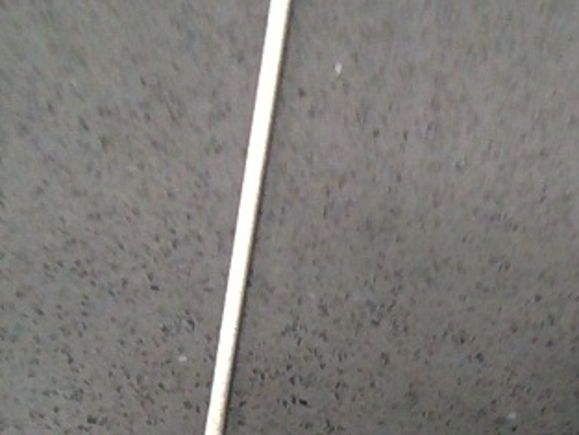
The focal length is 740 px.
**How far is the stick @ (248, 206) from where the picture was taken? In centimetres, please.**
25

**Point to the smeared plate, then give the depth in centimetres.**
not in the image

